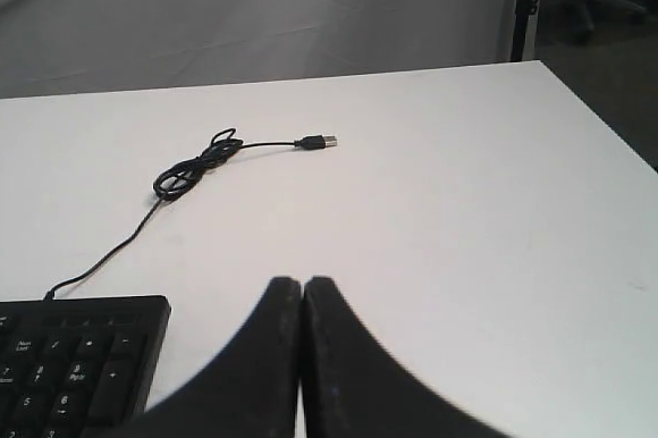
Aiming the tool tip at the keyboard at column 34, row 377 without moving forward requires 14 centimetres left and 13 centimetres down.
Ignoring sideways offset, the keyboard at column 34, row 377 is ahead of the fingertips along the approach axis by 15 centimetres.
